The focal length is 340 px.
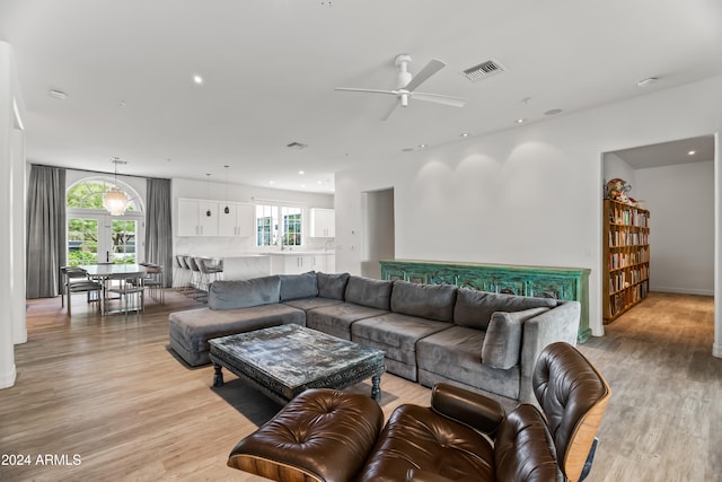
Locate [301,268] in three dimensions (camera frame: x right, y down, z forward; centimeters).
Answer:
(-171, 78, 982)

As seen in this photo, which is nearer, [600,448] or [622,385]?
[600,448]

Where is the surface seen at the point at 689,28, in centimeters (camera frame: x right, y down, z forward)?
(269, -174, 278)

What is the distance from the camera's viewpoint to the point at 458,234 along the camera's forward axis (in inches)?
235

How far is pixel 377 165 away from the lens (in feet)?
24.6

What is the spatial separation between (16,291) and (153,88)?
280 centimetres

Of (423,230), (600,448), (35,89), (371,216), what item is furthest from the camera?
(371,216)

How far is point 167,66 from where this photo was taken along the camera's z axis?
3.31 metres

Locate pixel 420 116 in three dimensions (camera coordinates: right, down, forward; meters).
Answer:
(0.83, -1.75, 4.77)

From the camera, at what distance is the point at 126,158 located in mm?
7066

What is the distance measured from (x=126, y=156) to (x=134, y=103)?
3.28 meters

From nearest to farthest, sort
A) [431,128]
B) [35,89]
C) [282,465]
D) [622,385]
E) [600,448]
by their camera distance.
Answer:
[282,465] → [600,448] → [622,385] → [35,89] → [431,128]

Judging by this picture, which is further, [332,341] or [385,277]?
[385,277]

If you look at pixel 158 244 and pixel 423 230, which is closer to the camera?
pixel 423 230

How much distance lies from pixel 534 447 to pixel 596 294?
4.09 m

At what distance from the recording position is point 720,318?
360 centimetres

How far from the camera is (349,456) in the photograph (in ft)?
4.71

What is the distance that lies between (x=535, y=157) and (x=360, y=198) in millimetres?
3871

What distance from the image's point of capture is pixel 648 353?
3717mm

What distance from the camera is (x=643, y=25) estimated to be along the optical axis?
8.95 ft

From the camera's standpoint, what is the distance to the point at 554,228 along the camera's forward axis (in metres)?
4.84

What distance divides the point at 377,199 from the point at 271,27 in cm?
565

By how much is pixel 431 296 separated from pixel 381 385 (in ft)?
3.71
